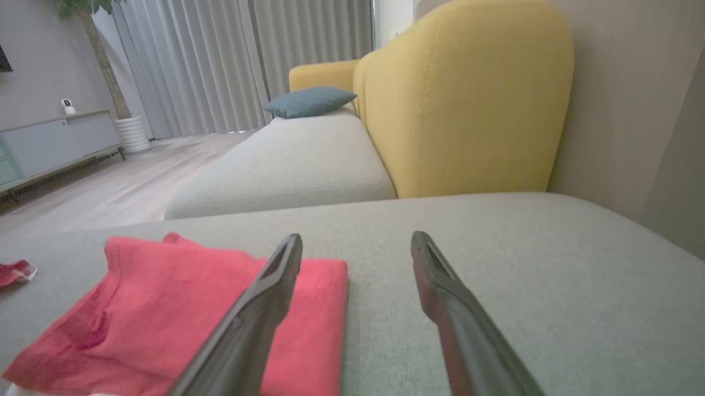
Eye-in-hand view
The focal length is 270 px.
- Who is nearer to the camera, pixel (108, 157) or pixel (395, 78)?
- Pixel (395, 78)
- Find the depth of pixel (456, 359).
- Roughly 66 mm
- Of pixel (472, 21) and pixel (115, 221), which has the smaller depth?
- Pixel (472, 21)
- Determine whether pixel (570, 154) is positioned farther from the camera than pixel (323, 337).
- Yes
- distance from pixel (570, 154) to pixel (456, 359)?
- Roughly 635 mm
